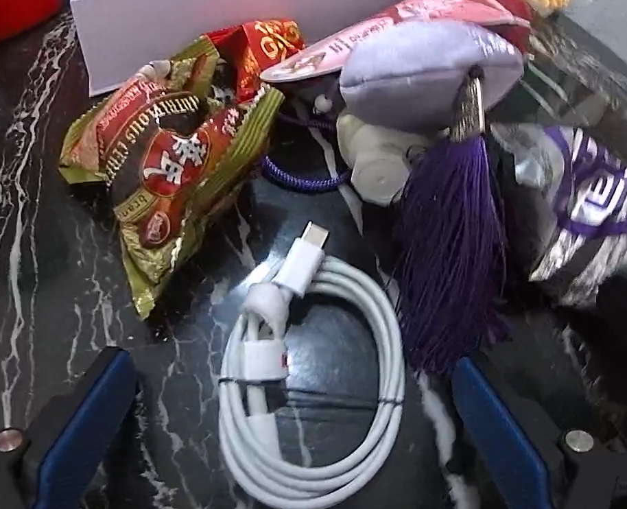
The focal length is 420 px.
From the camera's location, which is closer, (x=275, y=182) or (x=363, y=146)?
(x=363, y=146)

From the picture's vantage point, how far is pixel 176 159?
11.5 centimetres

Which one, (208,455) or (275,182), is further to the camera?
(275,182)

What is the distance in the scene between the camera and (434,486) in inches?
4.01

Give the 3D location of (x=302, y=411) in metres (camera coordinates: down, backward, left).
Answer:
(0.044, -0.114, 0.003)

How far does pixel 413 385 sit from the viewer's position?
120mm

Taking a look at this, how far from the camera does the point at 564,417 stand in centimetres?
11.4

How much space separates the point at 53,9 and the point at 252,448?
0.380m

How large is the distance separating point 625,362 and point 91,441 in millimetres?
175

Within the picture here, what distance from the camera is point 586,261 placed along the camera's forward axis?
0.124 meters

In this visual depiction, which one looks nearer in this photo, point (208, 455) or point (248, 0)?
point (208, 455)

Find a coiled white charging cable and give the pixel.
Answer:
[311, 387]

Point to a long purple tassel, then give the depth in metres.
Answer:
(449,242), 0.112 metres

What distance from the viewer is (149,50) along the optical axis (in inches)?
7.64

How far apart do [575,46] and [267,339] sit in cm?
38.4

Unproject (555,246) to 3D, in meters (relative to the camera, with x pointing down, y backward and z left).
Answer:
(-0.002, -0.125, -0.082)

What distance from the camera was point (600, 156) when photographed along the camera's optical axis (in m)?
0.119

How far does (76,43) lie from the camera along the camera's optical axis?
24.2 centimetres

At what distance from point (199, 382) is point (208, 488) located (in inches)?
1.25

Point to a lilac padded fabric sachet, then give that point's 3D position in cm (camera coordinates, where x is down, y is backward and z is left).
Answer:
(429,64), at (-5.1, -10.3, -3.2)

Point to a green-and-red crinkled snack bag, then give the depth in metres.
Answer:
[174, 167], 0.116 metres
